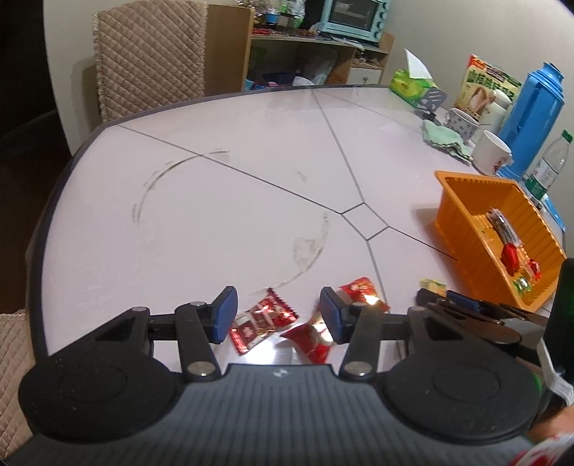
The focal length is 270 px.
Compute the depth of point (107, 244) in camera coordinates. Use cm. 23.1
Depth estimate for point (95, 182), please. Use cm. 28.2
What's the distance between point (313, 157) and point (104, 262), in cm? 30.3
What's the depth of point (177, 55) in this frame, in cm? 80.5
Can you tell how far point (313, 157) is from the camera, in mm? 378
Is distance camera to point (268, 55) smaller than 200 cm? Yes
